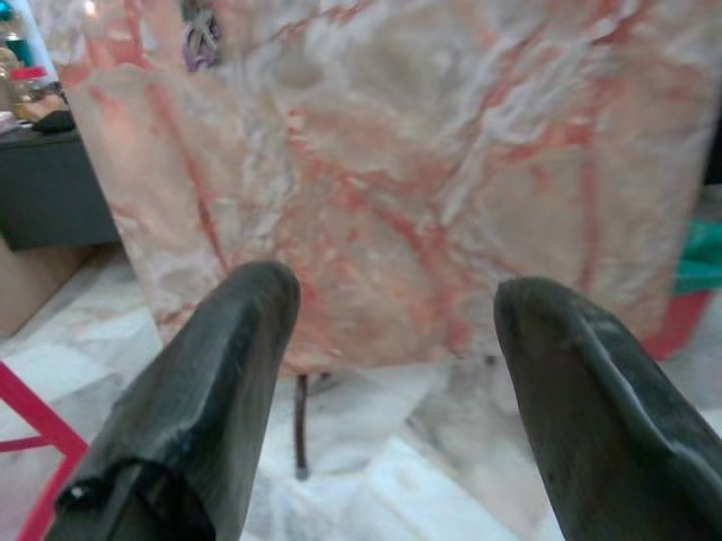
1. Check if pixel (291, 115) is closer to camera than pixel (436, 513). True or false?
True
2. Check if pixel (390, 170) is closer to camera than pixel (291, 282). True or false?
False
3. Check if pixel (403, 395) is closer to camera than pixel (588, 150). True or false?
False
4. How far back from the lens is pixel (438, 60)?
56.3 cm
